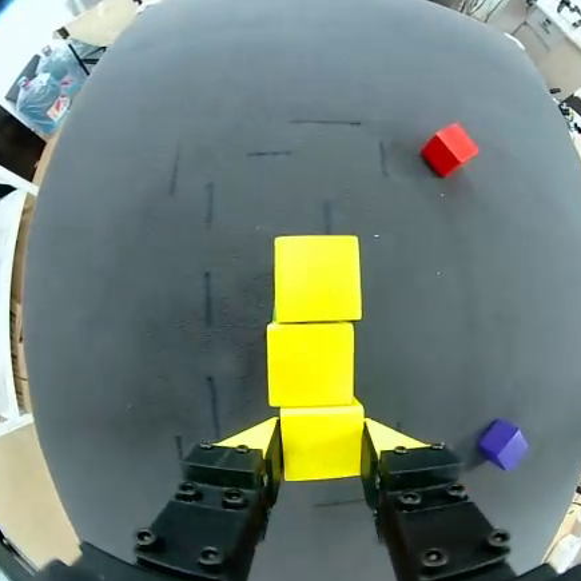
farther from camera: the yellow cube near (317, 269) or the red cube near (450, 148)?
The red cube, it's more distant.
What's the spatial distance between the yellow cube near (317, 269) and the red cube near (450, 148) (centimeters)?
Somewhere around 16.2 cm.
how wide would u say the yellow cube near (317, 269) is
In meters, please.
Somewhere near 0.030 m.
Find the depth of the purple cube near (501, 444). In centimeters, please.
Roughly 17.6 cm.
